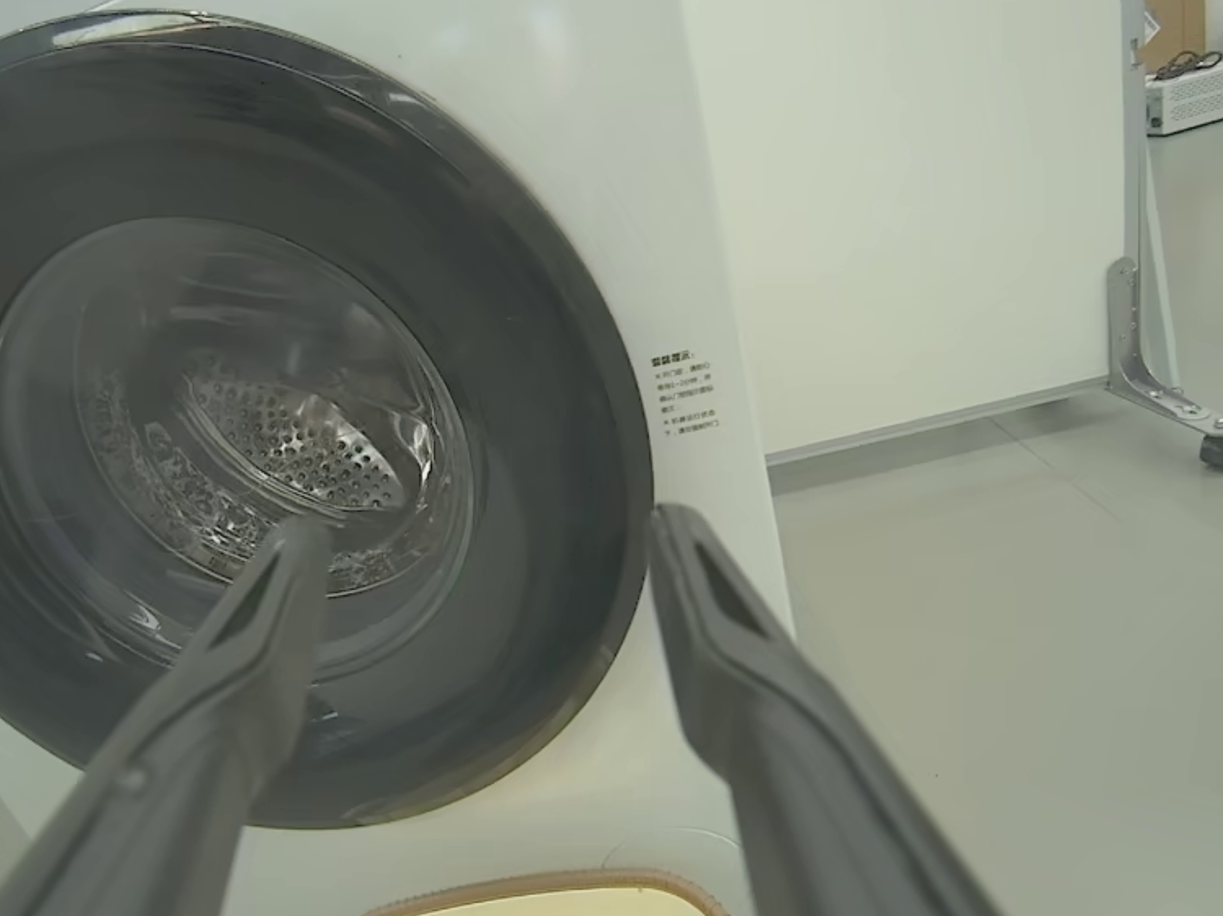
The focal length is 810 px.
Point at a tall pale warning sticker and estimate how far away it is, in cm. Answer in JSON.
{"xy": [685, 393], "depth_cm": 42.5}
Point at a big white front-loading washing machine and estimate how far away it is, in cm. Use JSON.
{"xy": [163, 184], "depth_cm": 39.4}
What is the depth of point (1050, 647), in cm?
77.8
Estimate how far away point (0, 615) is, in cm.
50.2
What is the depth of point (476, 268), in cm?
38.1
